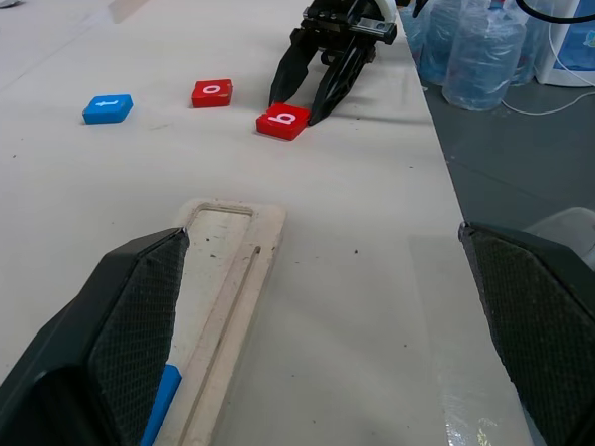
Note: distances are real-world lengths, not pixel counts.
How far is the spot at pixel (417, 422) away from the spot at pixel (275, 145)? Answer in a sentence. The spot at pixel (417, 422) and the spot at pixel (275, 145) sit about 19.6 cm from each other.
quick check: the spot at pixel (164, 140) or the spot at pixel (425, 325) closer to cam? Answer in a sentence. In the depth comparison of the spot at pixel (164, 140) and the spot at pixel (425, 325), the closer one is the spot at pixel (425, 325).
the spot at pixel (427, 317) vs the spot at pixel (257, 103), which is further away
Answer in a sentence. Between the spot at pixel (427, 317) and the spot at pixel (257, 103), the more distant from the lens is the spot at pixel (257, 103).
